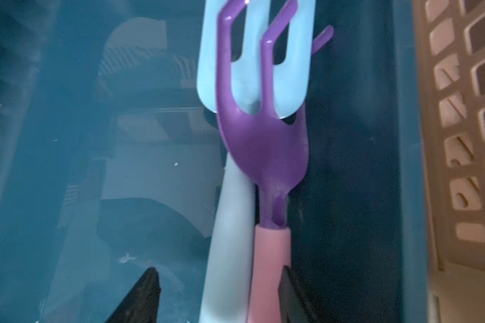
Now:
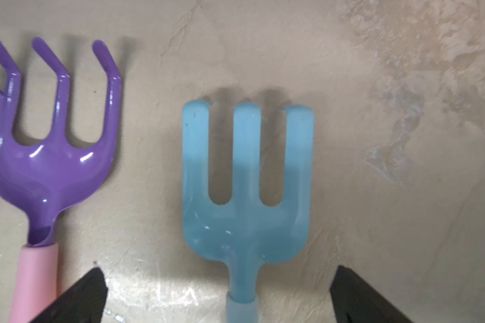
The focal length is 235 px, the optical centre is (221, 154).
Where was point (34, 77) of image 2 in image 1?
out of view
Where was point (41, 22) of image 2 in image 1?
out of view
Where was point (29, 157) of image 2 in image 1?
out of view
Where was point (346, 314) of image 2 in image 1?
on the gripper
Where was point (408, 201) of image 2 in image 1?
out of view
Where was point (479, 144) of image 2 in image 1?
out of view
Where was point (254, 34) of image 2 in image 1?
out of view
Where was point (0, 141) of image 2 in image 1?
out of view
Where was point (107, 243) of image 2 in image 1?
out of view
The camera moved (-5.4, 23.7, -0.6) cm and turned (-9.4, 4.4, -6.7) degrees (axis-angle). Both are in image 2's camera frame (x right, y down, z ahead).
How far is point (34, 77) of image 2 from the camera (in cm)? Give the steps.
In image 1: out of view, so can't triangulate
Depth ≈ 15.5 cm
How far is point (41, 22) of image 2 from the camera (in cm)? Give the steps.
In image 1: out of view, so can't triangulate
Depth ≈ 15.7 cm
